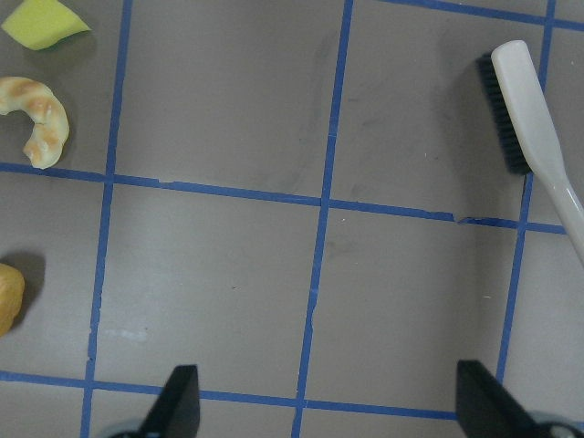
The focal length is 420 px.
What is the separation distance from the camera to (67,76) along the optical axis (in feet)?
1.539

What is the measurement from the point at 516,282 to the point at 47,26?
60.0 centimetres

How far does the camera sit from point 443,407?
510 mm

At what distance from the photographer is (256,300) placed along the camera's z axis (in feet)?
1.613

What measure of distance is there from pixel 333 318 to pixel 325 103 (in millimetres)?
250

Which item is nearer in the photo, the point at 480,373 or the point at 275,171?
the point at 480,373

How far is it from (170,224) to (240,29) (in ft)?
0.765

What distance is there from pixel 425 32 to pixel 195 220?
342 millimetres

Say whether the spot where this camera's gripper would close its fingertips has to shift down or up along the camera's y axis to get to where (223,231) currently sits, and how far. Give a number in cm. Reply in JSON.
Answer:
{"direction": "up", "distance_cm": 4.3}

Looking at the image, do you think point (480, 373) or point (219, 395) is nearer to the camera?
point (480, 373)

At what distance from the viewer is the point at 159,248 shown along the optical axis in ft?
1.581

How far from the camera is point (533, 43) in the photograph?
19.41 inches

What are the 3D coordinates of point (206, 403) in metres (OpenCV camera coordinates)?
(-0.107, 0.220, 0.495)

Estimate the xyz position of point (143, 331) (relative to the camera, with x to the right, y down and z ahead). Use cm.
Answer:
(-17.7, 13.3, 48.6)

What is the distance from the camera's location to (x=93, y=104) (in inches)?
18.55

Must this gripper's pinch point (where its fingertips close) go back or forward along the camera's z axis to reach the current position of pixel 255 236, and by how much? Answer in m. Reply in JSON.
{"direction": "forward", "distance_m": 0.328}

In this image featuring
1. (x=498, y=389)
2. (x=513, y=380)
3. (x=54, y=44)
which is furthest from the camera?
(x=513, y=380)

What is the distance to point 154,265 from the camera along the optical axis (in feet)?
1.584

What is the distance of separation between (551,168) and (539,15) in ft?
0.629

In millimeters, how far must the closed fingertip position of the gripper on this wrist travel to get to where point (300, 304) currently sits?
338

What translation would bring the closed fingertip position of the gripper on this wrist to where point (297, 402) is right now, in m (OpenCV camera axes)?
(-0.010, 0.162, 0.341)

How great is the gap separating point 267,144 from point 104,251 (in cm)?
22.2

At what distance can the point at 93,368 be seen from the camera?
485mm

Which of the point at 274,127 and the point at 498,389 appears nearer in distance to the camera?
the point at 498,389

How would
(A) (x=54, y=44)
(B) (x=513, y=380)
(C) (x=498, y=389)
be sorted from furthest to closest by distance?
(B) (x=513, y=380), (A) (x=54, y=44), (C) (x=498, y=389)

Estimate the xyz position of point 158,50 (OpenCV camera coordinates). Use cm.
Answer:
(-15.5, -18.5, 47.0)

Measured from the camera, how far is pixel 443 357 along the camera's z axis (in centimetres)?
50.7
